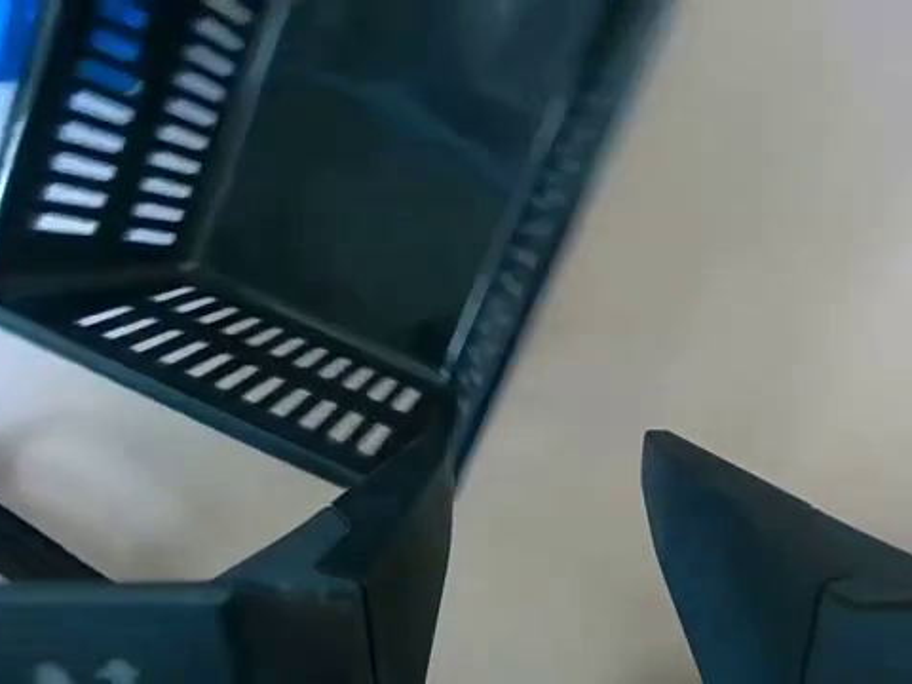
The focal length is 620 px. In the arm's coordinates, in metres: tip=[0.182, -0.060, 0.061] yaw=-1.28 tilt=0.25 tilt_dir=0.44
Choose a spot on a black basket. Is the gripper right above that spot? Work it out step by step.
Black basket: pixel (270, 234)
Spot straight below the gripper: (538, 388)
Offset right in the picture ≈ -0.080 m
Offset up in the picture ≈ 0.045 m
Picture right, in the arm's axes = (cos(yaw), sin(yaw)) = (cos(-1.28), sin(-1.28)) = (0.287, -0.958)
Picture up, in the arm's axes = (-sin(yaw), cos(yaw)) = (0.958, 0.287)
Move = offset right · picture right + offset up · picture up = -0.080 · (0.287, -0.958) + 0.045 · (0.958, 0.287) = (0.020, 0.090) m
New position = tip + move = (0.182, -0.060) + (0.020, 0.090) = (0.202, 0.030) m
Length of the move = √(0.020² + 0.090²) = 0.092 m
Lined up (within 0.02 m)? 0.092 ≥ 0.02, so no
